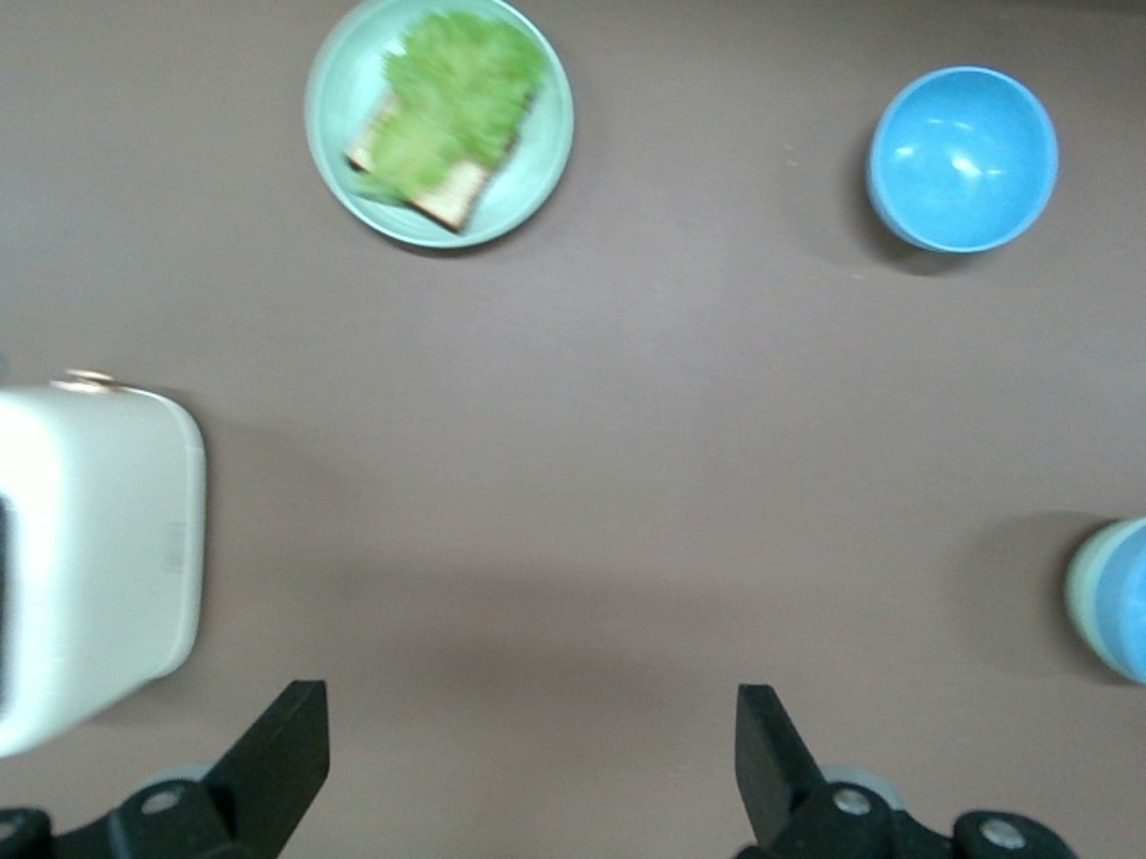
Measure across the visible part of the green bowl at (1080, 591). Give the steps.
Actual span ≈ 10.2 cm
Opposite edges: (1104, 528), (1104, 663)
Apparent span = 663 − 528 = 135 px
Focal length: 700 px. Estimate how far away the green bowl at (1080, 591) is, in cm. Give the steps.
Depth = focal length × actual span / apparent span = 700 × 10.2 / 135 = 52.9 cm
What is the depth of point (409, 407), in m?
0.560
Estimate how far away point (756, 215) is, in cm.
55.2
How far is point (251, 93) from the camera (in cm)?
55.0
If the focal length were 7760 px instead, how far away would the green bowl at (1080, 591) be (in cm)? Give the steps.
Depth = focal length × actual span / apparent span = 7760 × 10.2 / 135 = 586.3 cm
